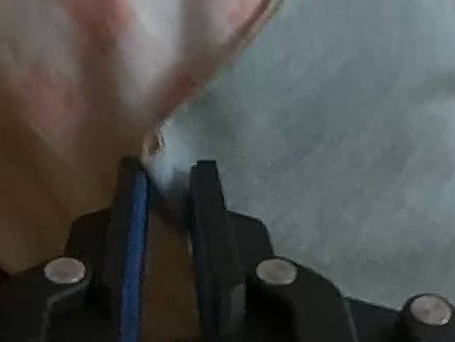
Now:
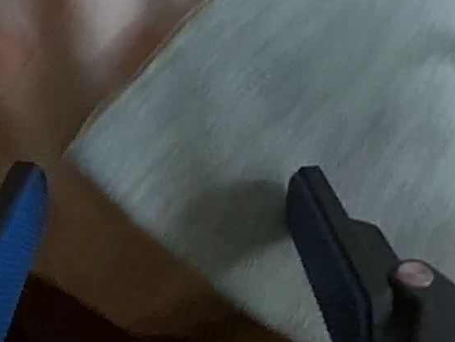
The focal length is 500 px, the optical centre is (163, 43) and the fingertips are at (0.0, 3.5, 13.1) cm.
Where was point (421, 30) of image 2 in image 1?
[430, 68]
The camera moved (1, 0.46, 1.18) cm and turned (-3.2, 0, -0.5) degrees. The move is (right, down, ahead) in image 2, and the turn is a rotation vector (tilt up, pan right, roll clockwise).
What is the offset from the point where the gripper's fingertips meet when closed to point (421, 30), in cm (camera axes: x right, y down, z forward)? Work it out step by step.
Match in image 1: (430, 68)
Lens distortion: too large to triangulate
Estimated depth ≈ 14.2 cm
Right of the camera ≈ 8.1 cm
Down from the camera ≈ -0.4 cm
From the fingertips = (right, down, depth) − fingertips = (8.1, -0.4, 14.2) − (0.0, 3.5, 13.1) = (8.1, -3.9, 1.1) cm
Between the fingers? no
